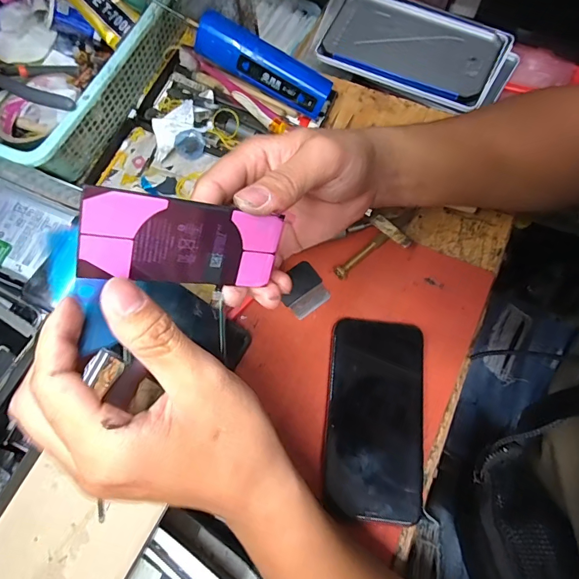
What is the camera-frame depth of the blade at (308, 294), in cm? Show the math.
Edge pixels: (289, 270), (317, 308)
Physical span across the view ≈ 4.2 cm
Span in the image = √((317 - 289)² + (308 - 270)²) = 47 px
Focal length ≈ 400 px
Depth = focal length · physical span / span in the image = 400 · 4.2 / 47 = 35.7 cm
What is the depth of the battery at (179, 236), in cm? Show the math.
Edge pixels: (79, 231), (277, 247)
Physical span across the view ≈ 10.1 cm
Span in the image = √((277 - 79)² + (247 - 231)²) = 199 px
Depth = focal length · physical span / span in the image = 400 · 10.1 / 199 = 20.3 cm
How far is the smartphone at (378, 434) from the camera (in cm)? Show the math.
Edge pixels: (375, 321), (375, 522)
Physical span across the view ≈ 15.8 cm
Span in the image = 522 - 321 = 201 px
Depth = focal length · physical span / span in the image = 400 · 15.8 / 201 = 31.4 cm
